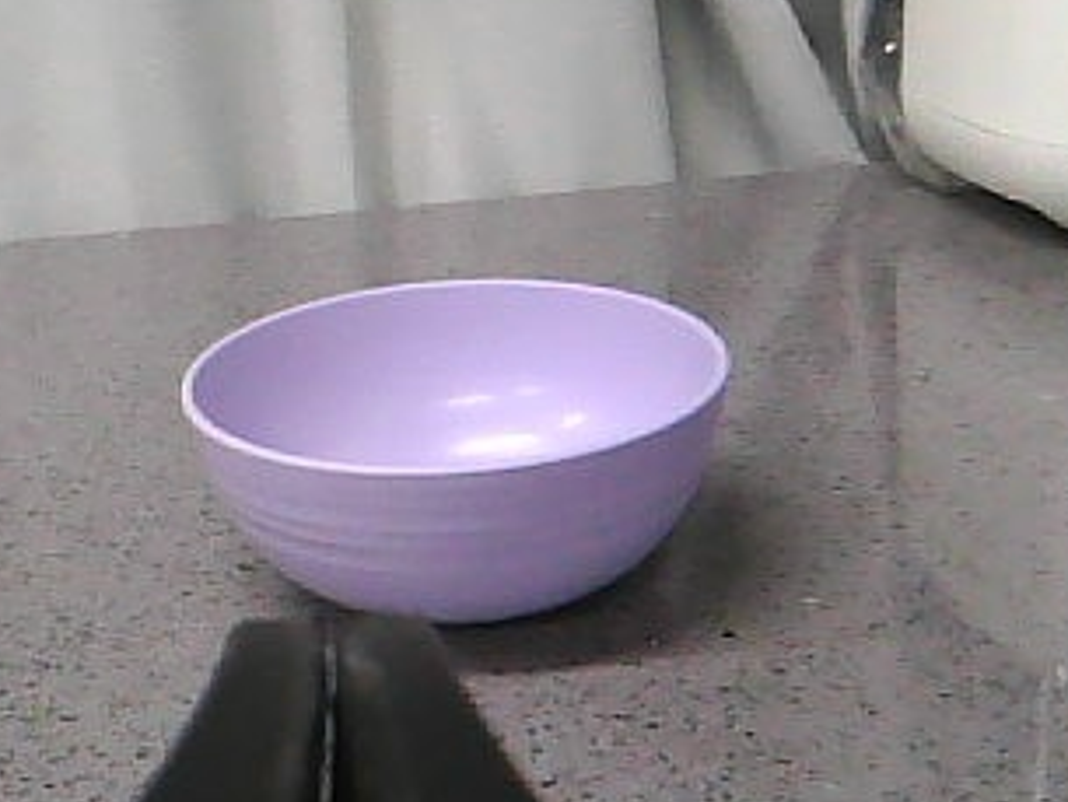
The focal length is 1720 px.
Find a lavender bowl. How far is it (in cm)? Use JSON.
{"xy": [502, 488], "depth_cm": 36.5}
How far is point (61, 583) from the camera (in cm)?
45.4
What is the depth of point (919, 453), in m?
0.489
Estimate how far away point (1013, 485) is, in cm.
46.4
